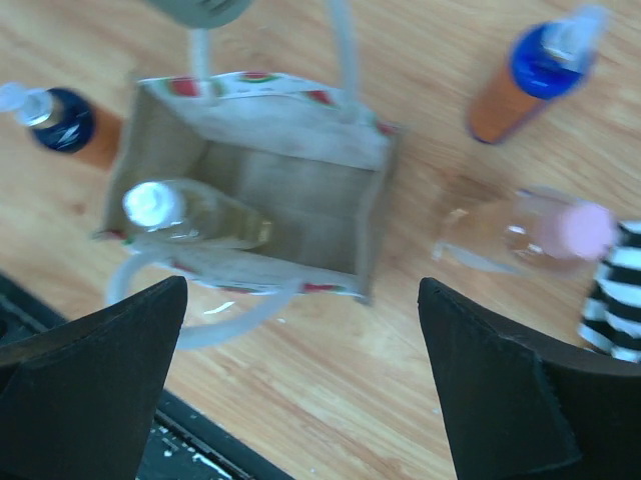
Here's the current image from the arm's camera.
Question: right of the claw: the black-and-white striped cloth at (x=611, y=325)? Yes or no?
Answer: Yes.

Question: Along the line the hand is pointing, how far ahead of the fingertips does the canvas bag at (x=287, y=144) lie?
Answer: Estimated 9.8 inches.

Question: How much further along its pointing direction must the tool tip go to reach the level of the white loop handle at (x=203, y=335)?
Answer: About 4.6 inches.

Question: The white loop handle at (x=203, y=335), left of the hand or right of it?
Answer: Easy: left.

